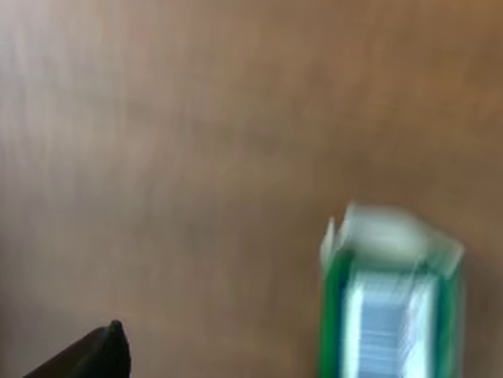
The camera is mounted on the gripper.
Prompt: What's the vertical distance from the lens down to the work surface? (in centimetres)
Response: 16cm.

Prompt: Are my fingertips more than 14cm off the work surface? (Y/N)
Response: N.

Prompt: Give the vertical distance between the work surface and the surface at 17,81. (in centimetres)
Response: 0cm.

